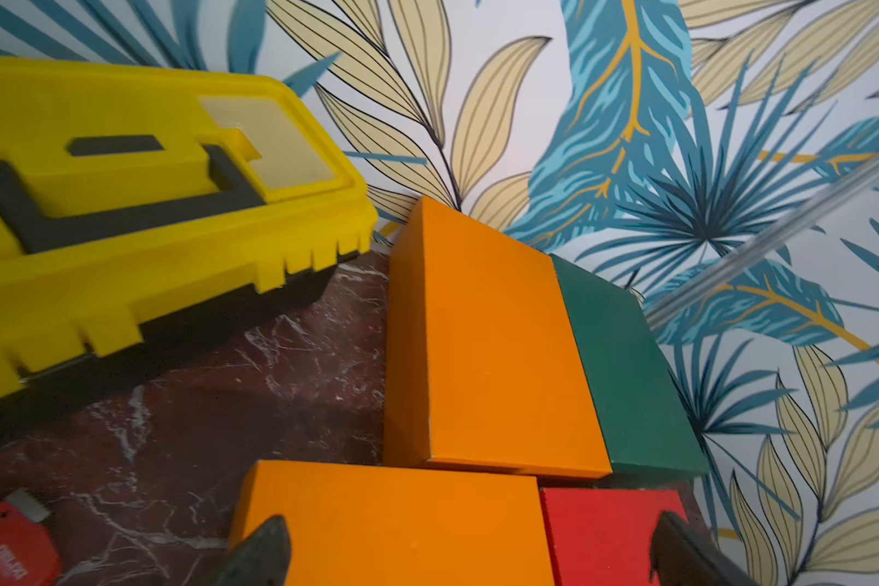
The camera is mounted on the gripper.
Question: left or right: which way does the yellow plastic toolbox at [146, 189] go to reach the red box at [601, 524]?
(A) left
(B) right
Answer: B

Question: Please indicate whether the robot's gripper is to the left or right of the orange shoebox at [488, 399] in the image.
(A) right
(B) left
Answer: B

Question: Against the yellow plastic toolbox at [146, 189], is the red box at [601, 524] nearer to or farther from the camera? Choose closer or farther.
(A) closer
(B) farther
Answer: B

Question: Compared to the orange shoebox, which way vertically is the red box at [601, 524] in the image, down or up?
(A) down
(B) up
Answer: A

Question: Which direction in the image, down or up, should the red box at [601, 524] be moved toward the yellow plastic toolbox at [146, 189]?
(A) down
(B) up
Answer: B

